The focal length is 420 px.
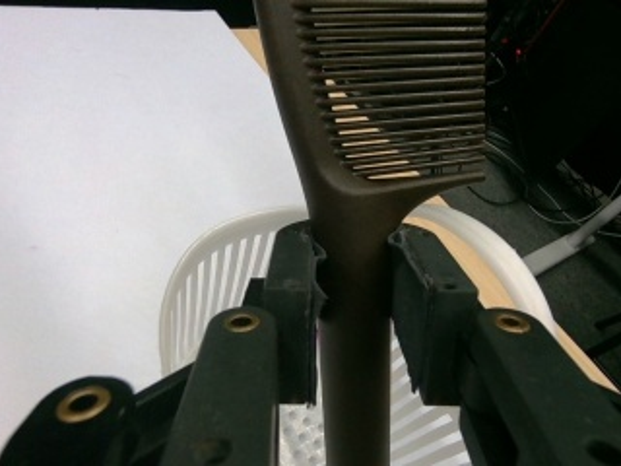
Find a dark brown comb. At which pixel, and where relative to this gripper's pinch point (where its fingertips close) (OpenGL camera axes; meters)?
(371,105), offset (0.001, 0.030, 0.035)

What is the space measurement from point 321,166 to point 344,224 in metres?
0.012

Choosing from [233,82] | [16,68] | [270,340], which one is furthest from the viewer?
[233,82]

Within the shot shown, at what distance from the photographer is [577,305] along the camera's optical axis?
127.7 centimetres

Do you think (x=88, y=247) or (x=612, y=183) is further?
(x=612, y=183)

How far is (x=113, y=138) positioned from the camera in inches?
11.84

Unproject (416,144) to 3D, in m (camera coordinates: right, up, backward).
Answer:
(0.020, 0.017, -0.081)

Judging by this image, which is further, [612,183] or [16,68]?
[612,183]

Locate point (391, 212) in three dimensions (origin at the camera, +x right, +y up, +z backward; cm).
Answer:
(1.6, 0.4, -8.2)

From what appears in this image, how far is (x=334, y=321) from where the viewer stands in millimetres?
92

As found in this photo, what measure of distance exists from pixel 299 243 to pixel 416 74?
40mm

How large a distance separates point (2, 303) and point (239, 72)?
0.279 m

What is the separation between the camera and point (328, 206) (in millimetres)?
82

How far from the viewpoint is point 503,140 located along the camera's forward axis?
1.652m

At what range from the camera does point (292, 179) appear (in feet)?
1.078

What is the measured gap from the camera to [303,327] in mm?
71

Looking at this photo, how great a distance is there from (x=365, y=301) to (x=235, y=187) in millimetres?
232

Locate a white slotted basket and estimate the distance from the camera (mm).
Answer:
(208, 282), 177 mm

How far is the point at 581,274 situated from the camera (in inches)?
54.13
